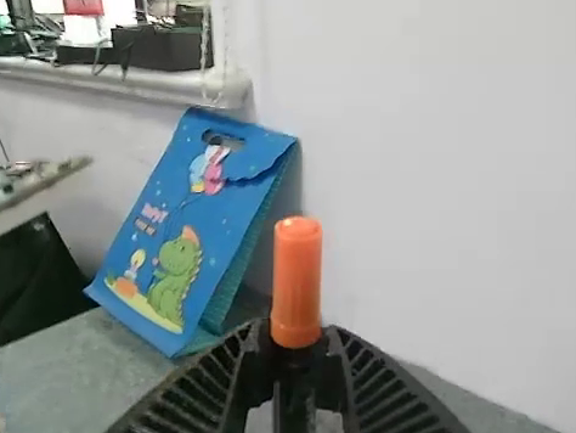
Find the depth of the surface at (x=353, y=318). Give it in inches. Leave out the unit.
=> 23.1
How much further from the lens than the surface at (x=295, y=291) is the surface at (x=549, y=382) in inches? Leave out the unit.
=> 13.6
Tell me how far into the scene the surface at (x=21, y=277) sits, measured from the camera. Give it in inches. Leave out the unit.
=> 30.0
